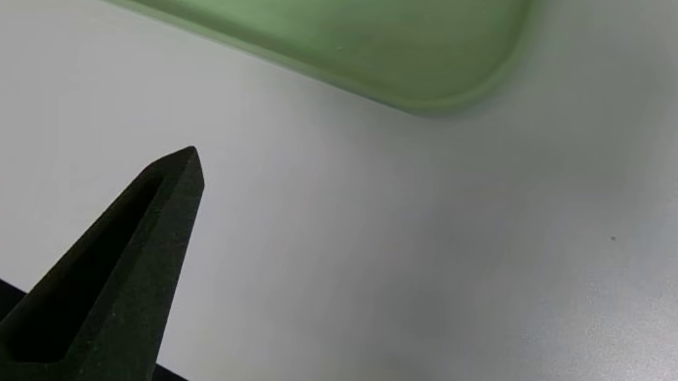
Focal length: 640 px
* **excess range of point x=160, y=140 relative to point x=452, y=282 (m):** 0.039
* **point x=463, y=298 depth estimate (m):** 0.222
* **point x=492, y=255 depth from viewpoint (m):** 0.216
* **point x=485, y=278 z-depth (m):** 0.218
